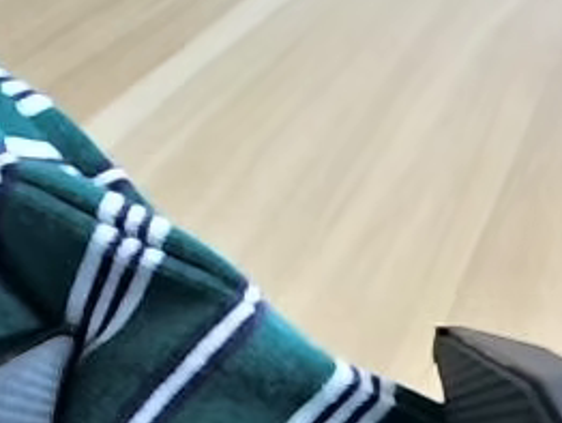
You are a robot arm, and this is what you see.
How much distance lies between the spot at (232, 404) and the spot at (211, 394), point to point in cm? It's about 0.3 cm.
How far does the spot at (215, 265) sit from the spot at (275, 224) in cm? About 6.1 cm, straight-line.
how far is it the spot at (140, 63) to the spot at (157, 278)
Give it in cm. It's about 10.8 cm.
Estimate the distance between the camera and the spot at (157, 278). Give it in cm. The spot at (157, 278) sits about 9.6 cm away.
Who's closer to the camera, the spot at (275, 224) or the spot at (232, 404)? It looks like the spot at (232, 404) is nearer.
